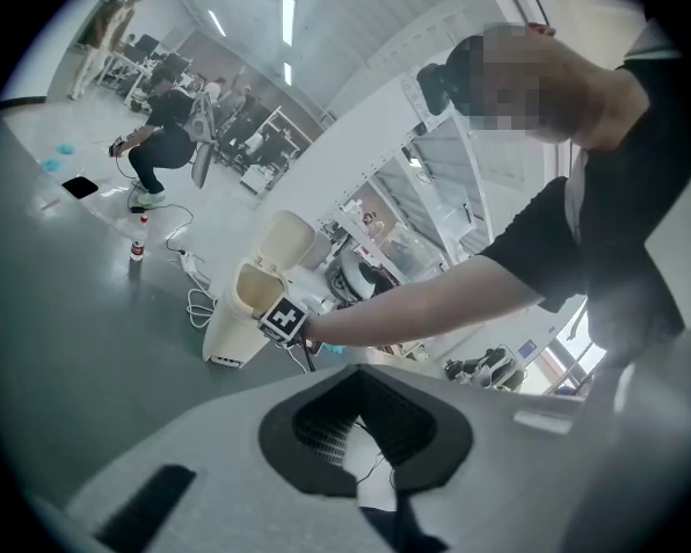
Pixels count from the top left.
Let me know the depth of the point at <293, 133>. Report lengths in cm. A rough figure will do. 365 cm
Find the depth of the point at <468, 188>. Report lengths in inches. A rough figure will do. 41 in
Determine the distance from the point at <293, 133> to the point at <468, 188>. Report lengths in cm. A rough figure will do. 451 cm
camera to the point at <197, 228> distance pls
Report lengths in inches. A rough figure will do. 57 in
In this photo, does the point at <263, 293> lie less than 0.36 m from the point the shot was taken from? no
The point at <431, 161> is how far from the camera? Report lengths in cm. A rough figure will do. 121 cm
